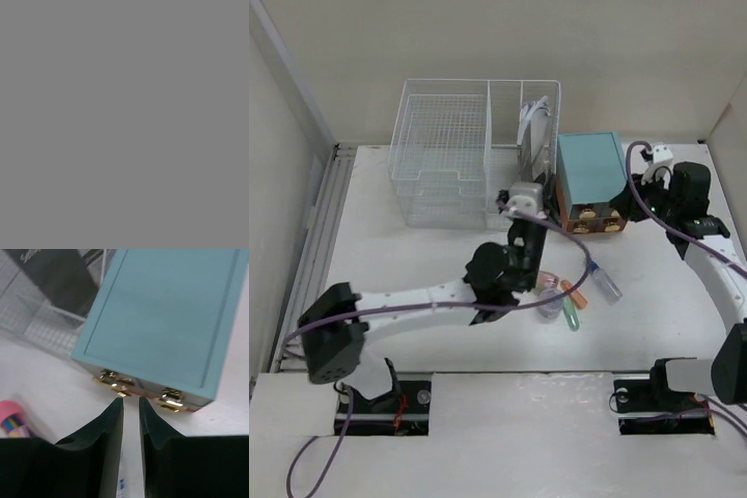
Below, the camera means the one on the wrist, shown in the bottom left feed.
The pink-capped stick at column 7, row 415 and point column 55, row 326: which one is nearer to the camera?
The pink-capped stick at column 7, row 415.
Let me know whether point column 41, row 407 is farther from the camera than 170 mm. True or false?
True.
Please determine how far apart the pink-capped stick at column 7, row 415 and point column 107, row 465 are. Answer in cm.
33.6 cm.
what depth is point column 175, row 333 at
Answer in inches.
8.8 in.
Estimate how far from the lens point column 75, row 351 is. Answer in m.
0.237 m.
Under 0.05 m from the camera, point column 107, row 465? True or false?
False.
